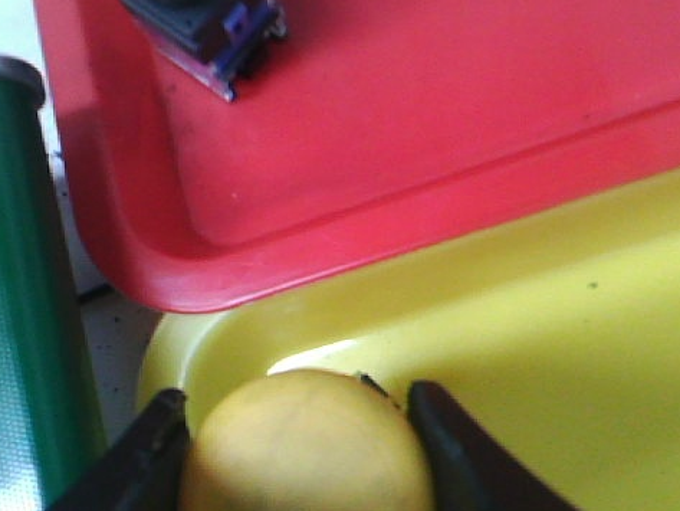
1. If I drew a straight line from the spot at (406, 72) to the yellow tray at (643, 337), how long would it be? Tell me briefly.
Close to 0.099 m.
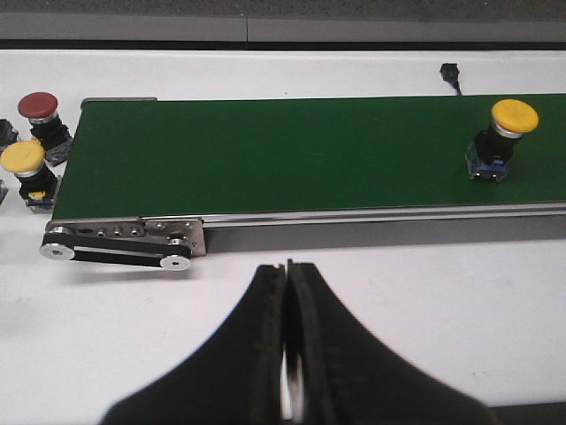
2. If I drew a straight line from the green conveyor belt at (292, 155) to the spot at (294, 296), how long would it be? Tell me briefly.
Close to 0.335 m.
